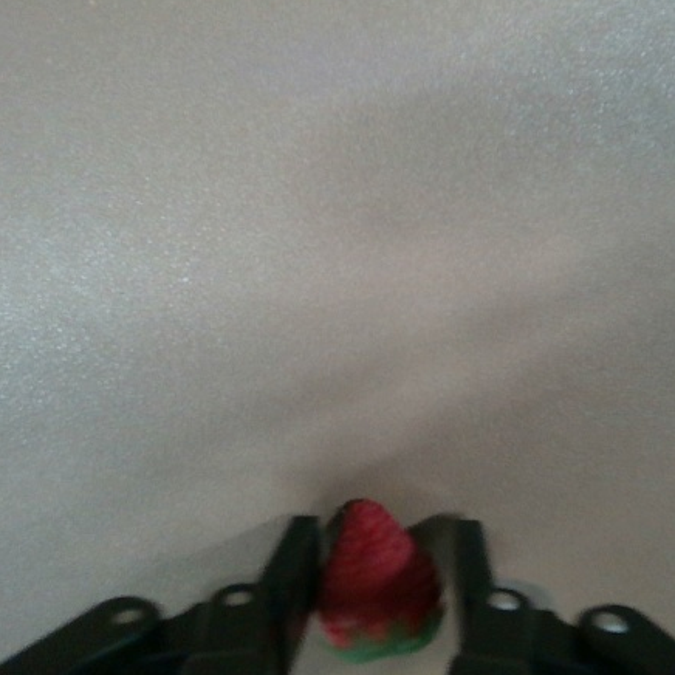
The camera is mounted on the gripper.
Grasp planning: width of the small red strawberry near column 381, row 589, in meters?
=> Looks like 0.029 m.
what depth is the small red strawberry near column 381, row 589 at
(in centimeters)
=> Approximately 14.1 cm.
